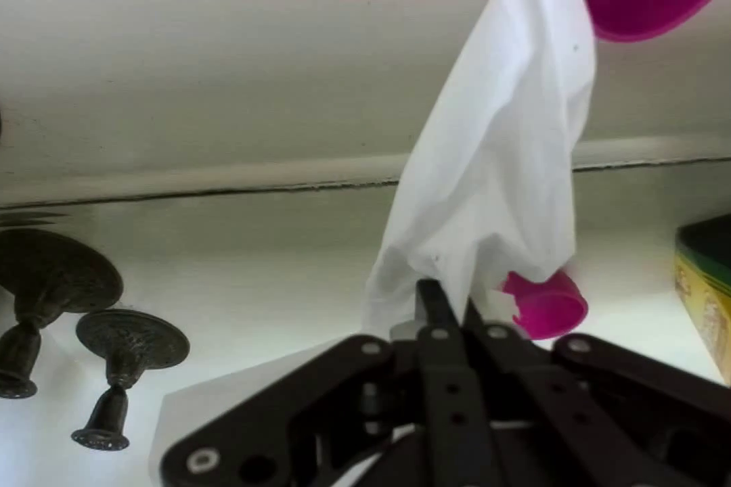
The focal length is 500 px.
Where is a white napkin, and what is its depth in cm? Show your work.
Location: (480, 215)
Edge pixels: (415, 146), (571, 196)
Apparent size = sqrt((571 - 415)^2 + (196 - 146)^2) = 164 px
Physical size: about 4.8 cm
Depth = focal length * physical size / apparent size = 500 * 4.8 / 164 = 14.6 cm
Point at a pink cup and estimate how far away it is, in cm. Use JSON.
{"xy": [553, 305], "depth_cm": 33.8}
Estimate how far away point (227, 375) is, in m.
0.48
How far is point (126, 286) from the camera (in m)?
0.38
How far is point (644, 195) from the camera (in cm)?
30.5
